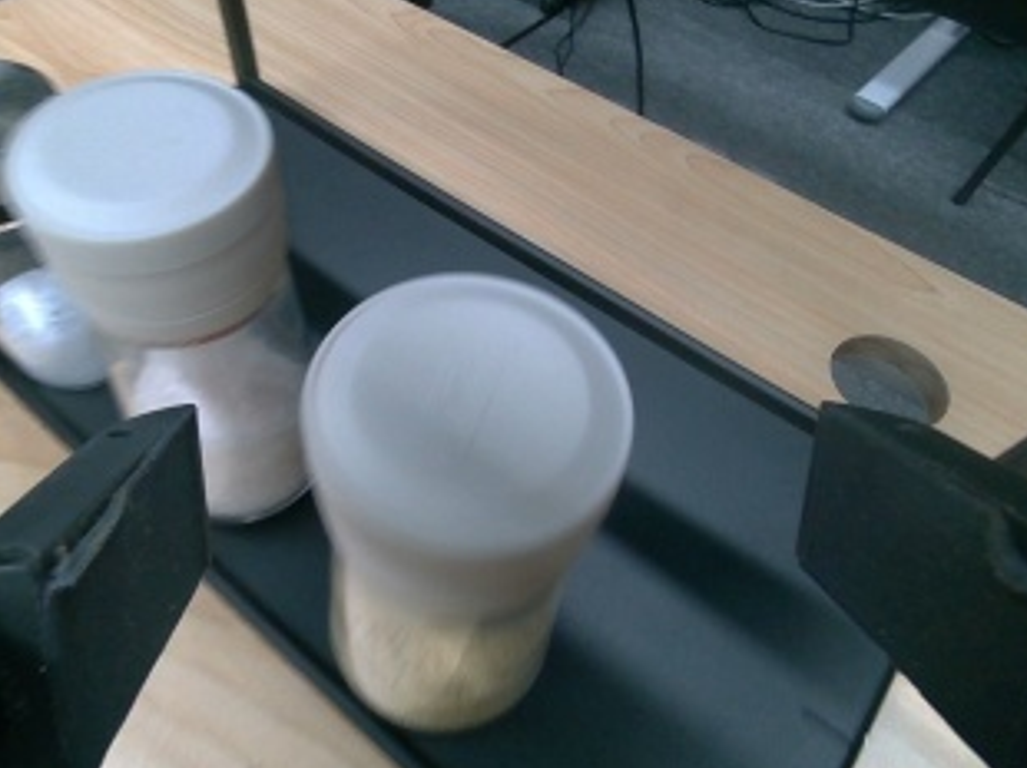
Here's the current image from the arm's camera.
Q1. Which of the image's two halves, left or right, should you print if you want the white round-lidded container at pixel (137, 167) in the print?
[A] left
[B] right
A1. [A] left

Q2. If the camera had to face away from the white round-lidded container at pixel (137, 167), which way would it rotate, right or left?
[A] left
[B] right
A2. [B] right

